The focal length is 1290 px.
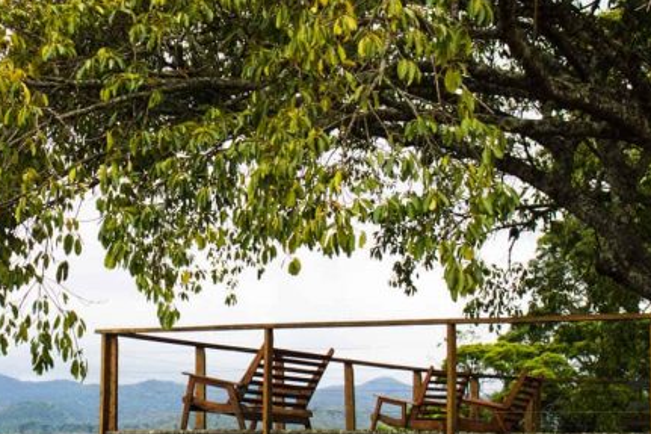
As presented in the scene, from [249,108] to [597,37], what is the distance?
5049 mm

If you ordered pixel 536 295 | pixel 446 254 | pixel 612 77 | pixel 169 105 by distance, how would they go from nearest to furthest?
pixel 446 254
pixel 169 105
pixel 612 77
pixel 536 295

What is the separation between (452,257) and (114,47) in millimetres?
4537

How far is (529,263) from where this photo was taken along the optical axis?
928 inches

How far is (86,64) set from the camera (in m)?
12.0

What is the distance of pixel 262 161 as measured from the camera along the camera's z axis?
1063 cm

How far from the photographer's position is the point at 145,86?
42.8ft

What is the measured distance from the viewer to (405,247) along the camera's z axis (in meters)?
11.1

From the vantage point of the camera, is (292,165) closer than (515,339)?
Yes

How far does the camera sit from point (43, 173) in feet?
40.7

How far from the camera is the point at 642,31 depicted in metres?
16.7

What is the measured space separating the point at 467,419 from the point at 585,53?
4.67m

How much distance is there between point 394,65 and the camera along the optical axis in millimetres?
12084

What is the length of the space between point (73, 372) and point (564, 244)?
1267 centimetres

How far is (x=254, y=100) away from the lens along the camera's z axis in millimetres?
11928

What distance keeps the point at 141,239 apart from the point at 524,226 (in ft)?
30.0

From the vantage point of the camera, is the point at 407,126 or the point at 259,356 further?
the point at 259,356

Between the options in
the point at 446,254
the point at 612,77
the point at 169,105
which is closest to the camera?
the point at 446,254

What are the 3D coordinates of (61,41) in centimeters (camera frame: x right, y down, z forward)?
(-249, -166, 1199)

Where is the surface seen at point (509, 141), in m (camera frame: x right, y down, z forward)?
(2.01, -0.84, 14.72)

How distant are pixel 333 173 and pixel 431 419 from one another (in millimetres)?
4349

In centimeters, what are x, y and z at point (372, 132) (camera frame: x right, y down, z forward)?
(46, -86, 1334)

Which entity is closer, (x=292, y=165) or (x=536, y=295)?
(x=292, y=165)
